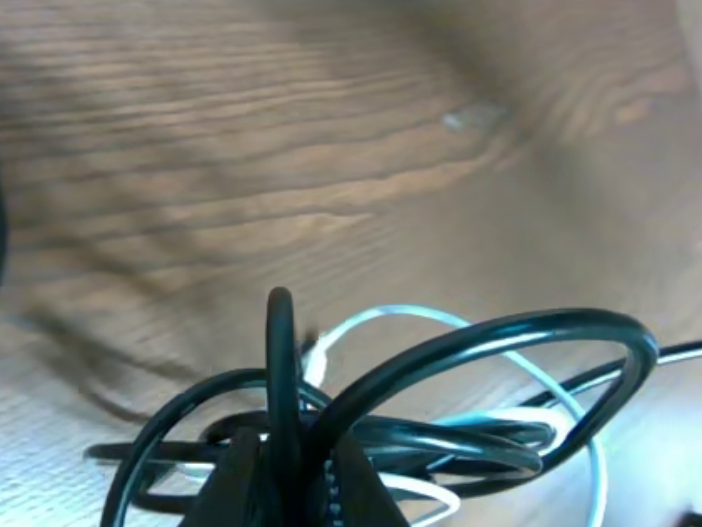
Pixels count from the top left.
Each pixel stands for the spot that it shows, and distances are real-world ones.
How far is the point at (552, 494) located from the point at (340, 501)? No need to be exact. about 417 mm
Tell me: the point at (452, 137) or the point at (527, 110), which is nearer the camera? the point at (452, 137)
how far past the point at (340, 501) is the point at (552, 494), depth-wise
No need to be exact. about 359 mm
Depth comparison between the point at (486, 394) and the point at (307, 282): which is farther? the point at (486, 394)
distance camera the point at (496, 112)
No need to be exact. about 450 mm
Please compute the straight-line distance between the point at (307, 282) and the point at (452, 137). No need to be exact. about 177 mm
